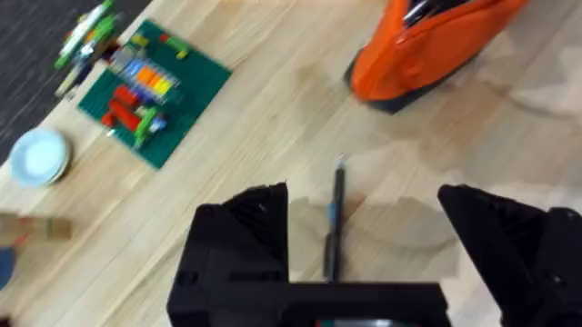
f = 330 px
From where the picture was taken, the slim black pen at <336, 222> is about 36.1 centimeters away.
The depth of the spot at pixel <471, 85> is 37.4 centimeters.
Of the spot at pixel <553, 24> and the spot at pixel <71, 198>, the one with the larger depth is the spot at pixel <71, 198>.
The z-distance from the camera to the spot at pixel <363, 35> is 41.0 centimeters.
